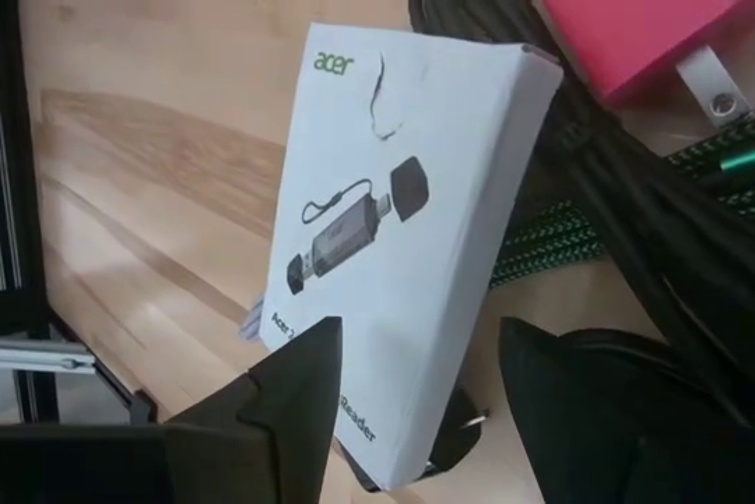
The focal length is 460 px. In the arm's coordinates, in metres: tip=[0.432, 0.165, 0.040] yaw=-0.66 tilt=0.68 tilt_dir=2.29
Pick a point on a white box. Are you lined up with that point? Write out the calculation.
White box: at (399, 240)
Spot straight below the gripper: (427, 331)
Offset right in the picture ≈ -0.011 m
Offset up in the picture ≈ 0.021 m
Picture right, in the arm's axes = (cos(yaw), sin(yaw)) = (cos(-0.66), sin(-0.66)) = (0.790, -0.613)
Picture up, in the arm's axes = (-sin(yaw), cos(yaw)) = (0.613, 0.790)
Move = offset right · picture right + offset up · picture up = -0.011 · (0.790, -0.613) + 0.021 · (0.613, 0.790) = (0.004, 0.023) m
Target = tip + move = (0.432, 0.165) + (0.004, 0.023) = (0.436, 0.188) m
Length of the move = √(0.004² + 0.023²) = 0.023 m
Lined up (within 0.02 m)? 0.023 ≥ 0.02, so no
